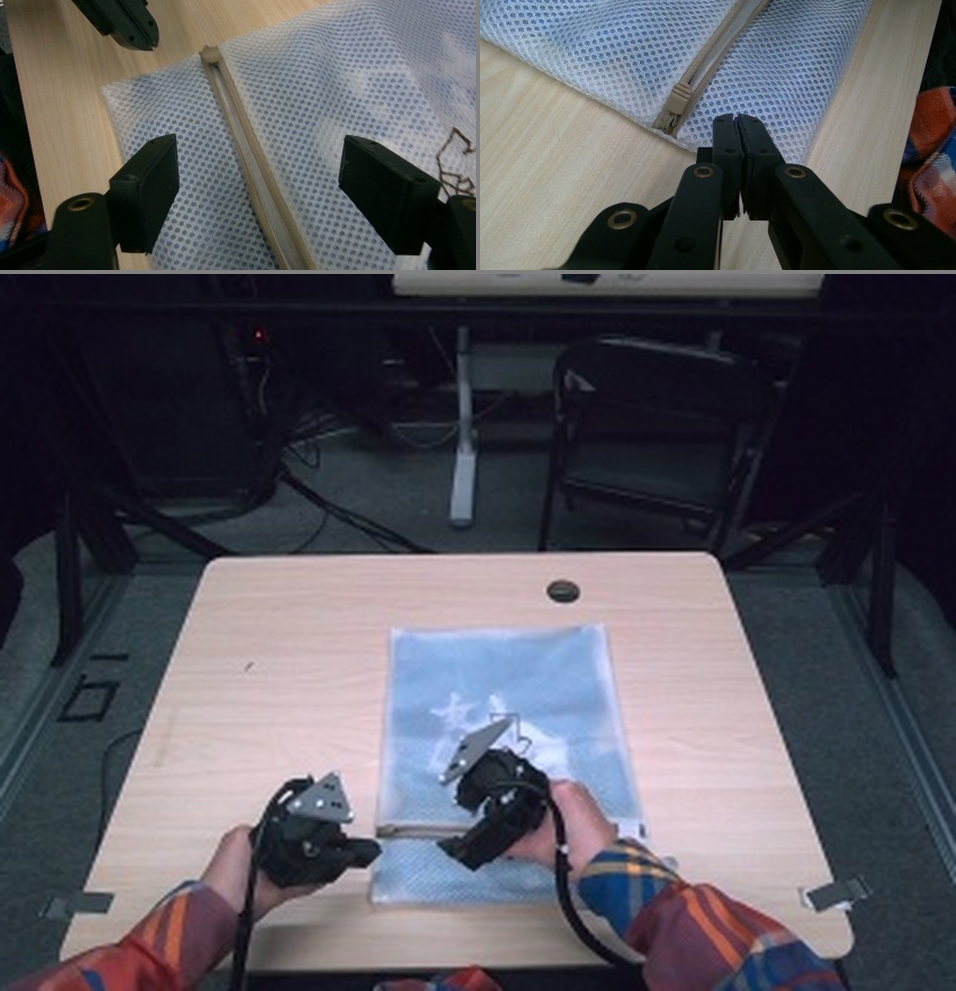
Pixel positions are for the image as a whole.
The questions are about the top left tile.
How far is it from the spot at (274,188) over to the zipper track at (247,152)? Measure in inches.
1.1 in

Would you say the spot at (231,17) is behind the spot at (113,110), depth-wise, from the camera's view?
yes

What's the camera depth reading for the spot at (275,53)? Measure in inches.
6.9 in

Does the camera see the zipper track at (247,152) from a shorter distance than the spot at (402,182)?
no

